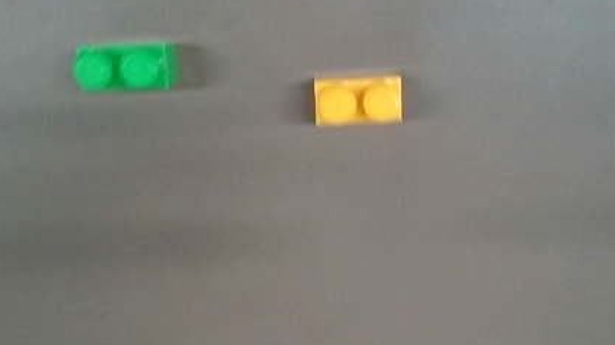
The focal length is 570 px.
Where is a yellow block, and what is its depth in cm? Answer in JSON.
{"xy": [370, 99], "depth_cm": 40.4}
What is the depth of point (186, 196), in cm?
46.9
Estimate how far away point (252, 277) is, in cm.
48.9
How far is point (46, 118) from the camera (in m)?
0.450
